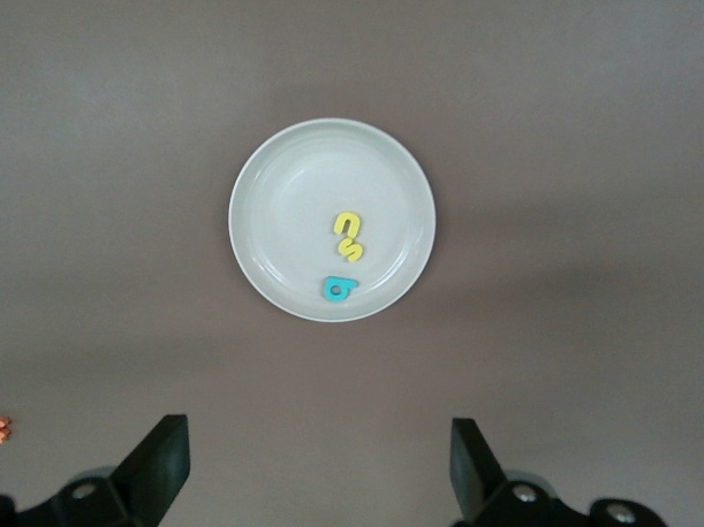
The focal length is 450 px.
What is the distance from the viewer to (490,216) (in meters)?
0.45

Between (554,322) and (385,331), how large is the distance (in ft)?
0.60

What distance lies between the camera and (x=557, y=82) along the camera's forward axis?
0.42 m

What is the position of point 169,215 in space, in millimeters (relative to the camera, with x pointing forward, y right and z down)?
(448, -183, -48)

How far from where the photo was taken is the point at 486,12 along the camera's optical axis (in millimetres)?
401

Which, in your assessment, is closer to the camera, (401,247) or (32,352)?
(401,247)

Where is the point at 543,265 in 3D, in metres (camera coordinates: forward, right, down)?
(0.462, 0.199, 0.002)

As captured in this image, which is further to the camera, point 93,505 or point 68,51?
point 68,51

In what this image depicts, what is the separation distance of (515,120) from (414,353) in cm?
26.0

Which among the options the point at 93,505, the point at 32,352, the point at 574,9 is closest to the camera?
the point at 93,505

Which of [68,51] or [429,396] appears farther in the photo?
[429,396]

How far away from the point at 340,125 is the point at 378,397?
29.6 centimetres

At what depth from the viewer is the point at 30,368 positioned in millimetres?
493

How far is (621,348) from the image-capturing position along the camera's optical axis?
48.6cm

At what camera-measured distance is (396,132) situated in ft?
1.40

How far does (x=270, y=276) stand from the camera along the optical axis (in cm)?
45.3

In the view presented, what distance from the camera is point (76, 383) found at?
19.62 inches

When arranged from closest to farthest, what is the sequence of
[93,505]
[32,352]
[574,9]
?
[93,505] < [574,9] < [32,352]

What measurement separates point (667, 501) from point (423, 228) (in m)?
0.46

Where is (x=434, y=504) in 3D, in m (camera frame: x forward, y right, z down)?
(0.539, 0.101, 0.295)

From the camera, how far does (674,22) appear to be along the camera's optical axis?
40.3cm

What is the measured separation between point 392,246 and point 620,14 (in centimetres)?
29.6

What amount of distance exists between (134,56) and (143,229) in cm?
16.3
